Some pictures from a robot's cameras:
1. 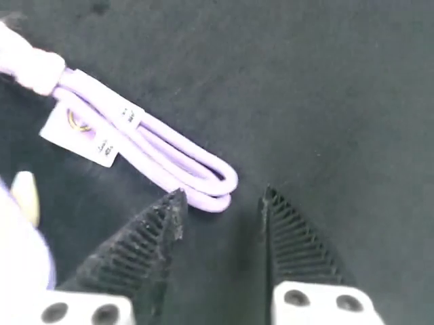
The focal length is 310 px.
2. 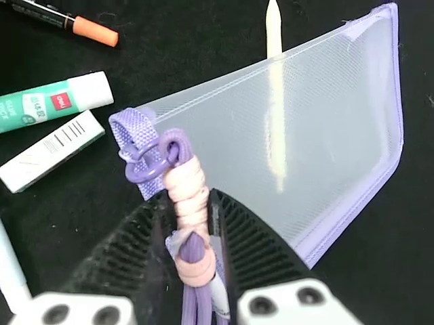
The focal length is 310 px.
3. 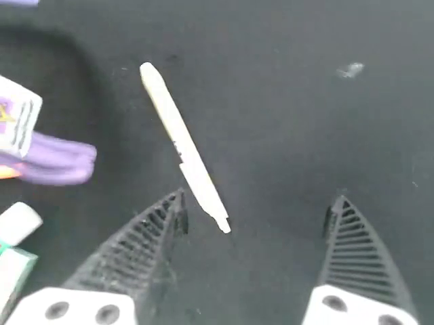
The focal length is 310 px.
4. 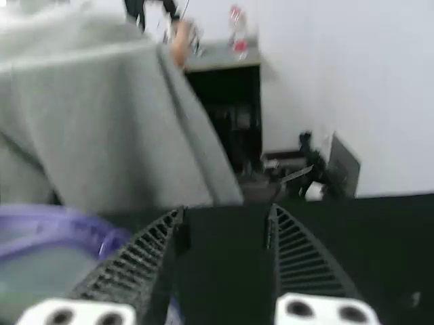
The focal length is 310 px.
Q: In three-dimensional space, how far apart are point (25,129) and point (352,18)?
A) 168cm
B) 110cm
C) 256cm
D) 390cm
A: B) 110cm
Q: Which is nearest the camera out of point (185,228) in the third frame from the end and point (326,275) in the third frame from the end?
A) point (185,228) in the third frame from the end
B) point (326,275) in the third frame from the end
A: A) point (185,228) in the third frame from the end
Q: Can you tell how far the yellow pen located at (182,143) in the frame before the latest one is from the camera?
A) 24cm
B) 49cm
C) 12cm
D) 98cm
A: A) 24cm
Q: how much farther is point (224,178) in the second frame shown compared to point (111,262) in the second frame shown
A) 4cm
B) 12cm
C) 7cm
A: B) 12cm
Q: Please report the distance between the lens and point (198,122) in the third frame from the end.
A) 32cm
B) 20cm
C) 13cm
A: B) 20cm
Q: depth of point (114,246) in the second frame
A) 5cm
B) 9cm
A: B) 9cm
